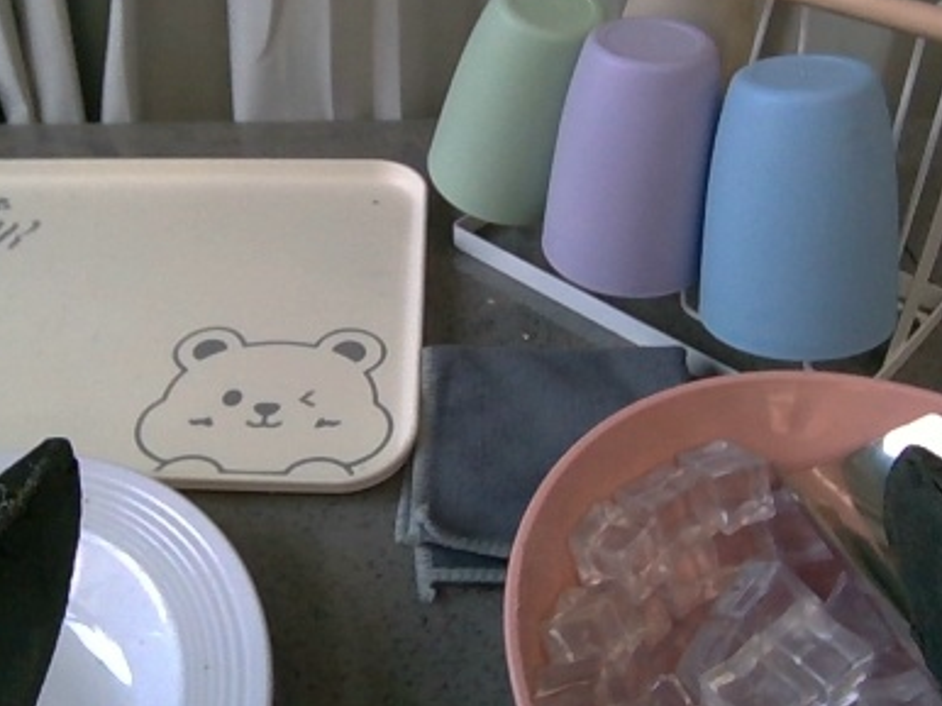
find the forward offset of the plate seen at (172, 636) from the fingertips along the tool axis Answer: 14 centimeters
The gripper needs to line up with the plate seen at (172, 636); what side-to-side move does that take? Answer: 8 centimeters left
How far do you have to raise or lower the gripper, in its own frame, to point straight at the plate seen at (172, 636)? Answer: 20 centimeters down
